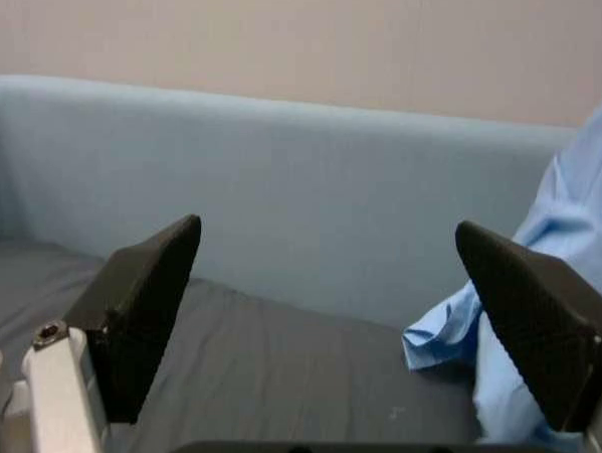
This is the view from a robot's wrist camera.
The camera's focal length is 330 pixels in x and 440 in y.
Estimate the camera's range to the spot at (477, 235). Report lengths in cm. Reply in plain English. About 11.4 cm from the camera.
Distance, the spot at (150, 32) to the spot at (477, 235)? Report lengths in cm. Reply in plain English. 105.5 cm
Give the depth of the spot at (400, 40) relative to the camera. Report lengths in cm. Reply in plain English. The depth is 79.7 cm.
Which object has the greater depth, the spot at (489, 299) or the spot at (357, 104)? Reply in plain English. My answer is the spot at (357, 104).
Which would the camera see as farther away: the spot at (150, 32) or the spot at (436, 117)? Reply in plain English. Farther: the spot at (150, 32)
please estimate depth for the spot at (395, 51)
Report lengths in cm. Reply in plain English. 80.5 cm from the camera.
